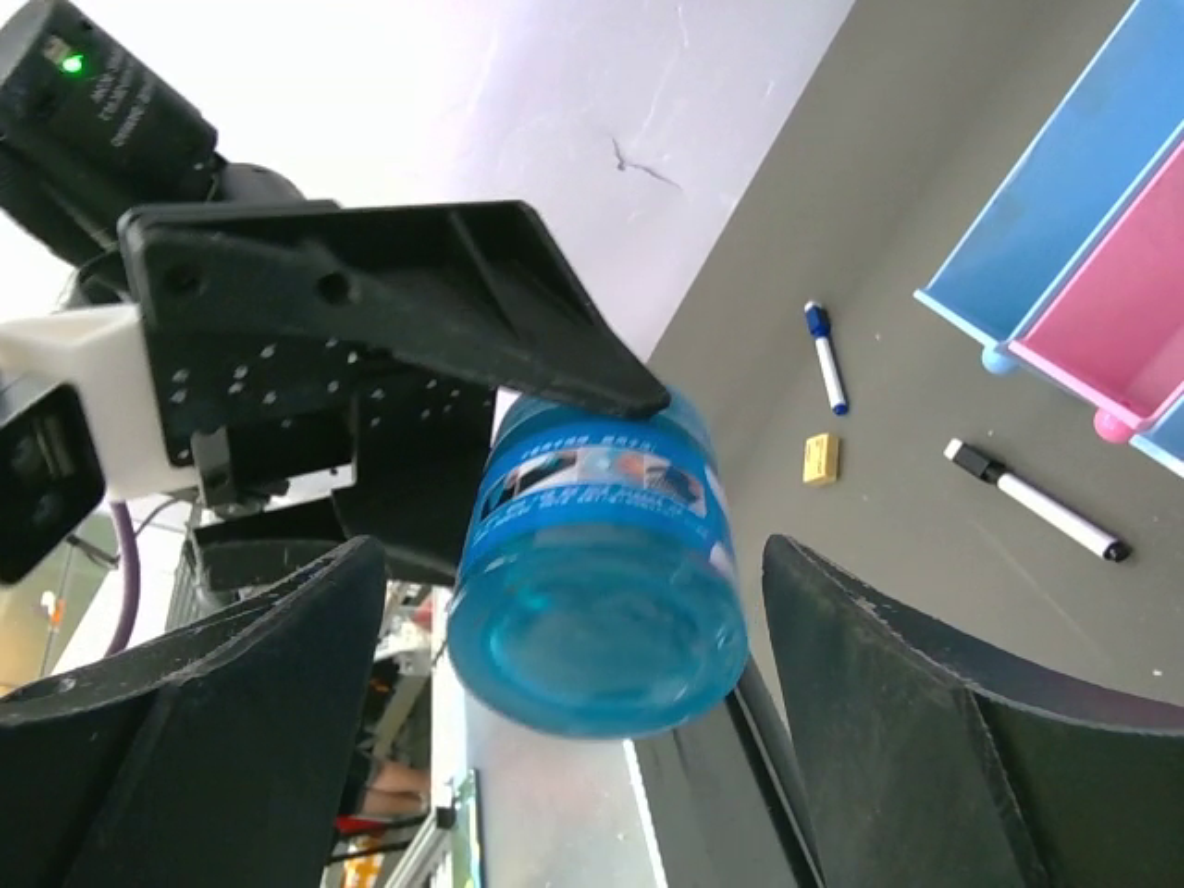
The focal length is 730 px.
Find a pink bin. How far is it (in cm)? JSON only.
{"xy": [1107, 337], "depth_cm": 32.7}
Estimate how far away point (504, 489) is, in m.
0.159
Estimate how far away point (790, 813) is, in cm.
45.4
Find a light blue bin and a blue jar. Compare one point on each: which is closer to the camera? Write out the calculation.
Light blue bin: at (1112, 130), depth ≈ 35.1 cm
Blue jar: at (598, 615), depth ≈ 14.8 cm
Compare the depths: 14.8 < 35.1
Closer: blue jar
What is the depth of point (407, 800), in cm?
315.9
